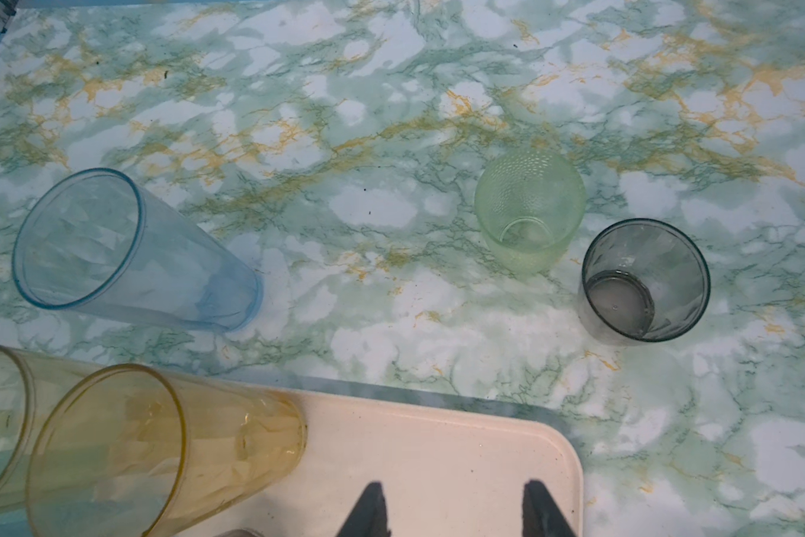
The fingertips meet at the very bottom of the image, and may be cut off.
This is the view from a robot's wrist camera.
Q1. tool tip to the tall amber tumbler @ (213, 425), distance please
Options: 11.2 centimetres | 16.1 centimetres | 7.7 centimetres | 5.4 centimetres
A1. 16.1 centimetres

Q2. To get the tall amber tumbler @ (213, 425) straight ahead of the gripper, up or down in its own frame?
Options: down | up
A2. down

